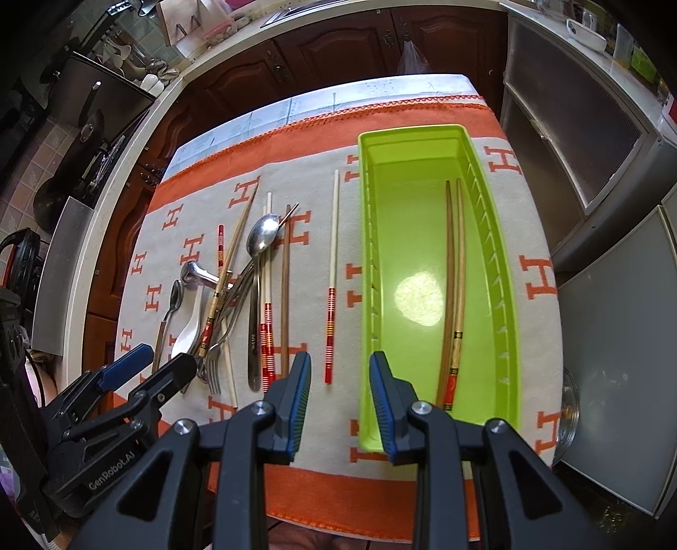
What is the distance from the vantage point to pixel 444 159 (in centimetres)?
25.3

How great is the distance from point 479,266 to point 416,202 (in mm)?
93

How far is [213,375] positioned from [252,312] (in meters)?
0.093

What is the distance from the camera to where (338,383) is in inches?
8.87

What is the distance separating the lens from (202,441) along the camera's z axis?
0.066 meters

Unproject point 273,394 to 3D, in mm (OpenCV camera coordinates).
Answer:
(-25, 39, 90)

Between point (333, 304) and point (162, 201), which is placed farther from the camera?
point (162, 201)

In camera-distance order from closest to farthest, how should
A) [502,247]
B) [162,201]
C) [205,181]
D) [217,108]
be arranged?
[502,247], [205,181], [162,201], [217,108]

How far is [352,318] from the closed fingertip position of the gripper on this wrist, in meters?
0.111

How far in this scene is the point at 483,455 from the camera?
61 millimetres

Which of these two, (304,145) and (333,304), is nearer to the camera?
(333,304)

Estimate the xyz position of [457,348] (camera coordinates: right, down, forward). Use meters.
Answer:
(0.098, 0.048, 0.196)

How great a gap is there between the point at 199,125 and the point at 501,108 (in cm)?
114.6

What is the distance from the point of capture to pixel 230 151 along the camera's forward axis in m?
0.379

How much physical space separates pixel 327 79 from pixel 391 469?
3.261 feet

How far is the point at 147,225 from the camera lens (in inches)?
16.29

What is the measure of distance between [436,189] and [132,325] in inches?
20.00

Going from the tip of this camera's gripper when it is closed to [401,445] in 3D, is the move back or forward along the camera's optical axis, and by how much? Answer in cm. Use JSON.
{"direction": "back", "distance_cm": 6.2}

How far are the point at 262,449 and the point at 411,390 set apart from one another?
0.192ft

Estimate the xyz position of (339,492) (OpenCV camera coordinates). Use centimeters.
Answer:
(0.0, 19.1, 19.2)

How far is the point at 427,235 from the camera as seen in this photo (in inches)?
9.32

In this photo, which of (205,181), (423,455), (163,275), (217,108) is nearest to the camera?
(423,455)

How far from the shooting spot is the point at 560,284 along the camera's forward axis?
0.636 meters

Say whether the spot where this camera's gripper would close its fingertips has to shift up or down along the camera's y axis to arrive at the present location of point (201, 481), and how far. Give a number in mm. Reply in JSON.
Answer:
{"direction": "down", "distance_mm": 23}

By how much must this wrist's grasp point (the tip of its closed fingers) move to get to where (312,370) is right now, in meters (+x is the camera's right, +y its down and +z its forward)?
(-0.026, 0.038, 0.107)

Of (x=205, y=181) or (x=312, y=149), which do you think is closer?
(x=312, y=149)

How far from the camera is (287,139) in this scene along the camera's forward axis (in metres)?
0.340
